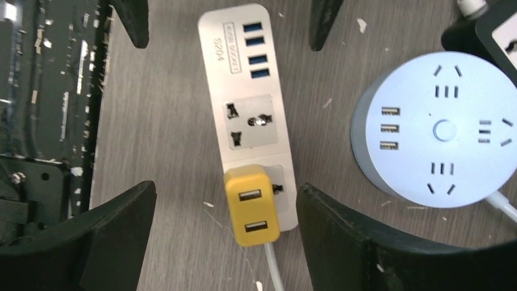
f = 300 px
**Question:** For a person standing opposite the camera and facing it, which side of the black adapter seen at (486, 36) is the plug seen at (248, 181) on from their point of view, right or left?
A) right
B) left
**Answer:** A

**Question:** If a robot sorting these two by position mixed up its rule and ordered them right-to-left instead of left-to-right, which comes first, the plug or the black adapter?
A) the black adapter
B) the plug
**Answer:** A

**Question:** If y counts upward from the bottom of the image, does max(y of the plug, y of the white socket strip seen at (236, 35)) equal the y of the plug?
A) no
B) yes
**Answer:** A

